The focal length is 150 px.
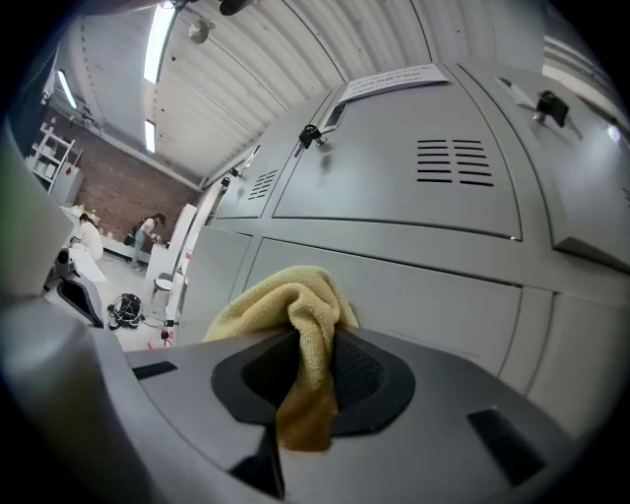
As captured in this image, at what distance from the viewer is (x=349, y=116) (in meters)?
0.197

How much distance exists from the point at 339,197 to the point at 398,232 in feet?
0.239

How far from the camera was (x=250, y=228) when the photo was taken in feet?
0.762

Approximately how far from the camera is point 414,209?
0.340ft

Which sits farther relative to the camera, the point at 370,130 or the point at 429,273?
the point at 370,130

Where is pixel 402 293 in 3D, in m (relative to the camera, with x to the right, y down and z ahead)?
(0.058, 0.030, 0.091)

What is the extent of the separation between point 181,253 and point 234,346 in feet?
13.873

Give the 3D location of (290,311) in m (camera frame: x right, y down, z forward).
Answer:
(-0.017, 0.040, 0.092)

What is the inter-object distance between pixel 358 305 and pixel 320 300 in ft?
0.100

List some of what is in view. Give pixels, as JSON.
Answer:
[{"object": "ceiling strip light", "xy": [157, 41]}]

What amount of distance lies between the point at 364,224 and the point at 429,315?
0.085 m

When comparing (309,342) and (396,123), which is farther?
(396,123)

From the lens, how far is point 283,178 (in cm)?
23.1

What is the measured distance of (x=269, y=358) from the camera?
0.064 metres

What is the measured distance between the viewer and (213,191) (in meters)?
3.182

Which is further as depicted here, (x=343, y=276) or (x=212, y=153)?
(x=212, y=153)

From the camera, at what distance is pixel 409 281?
0.091 meters

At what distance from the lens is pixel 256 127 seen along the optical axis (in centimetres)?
164.0
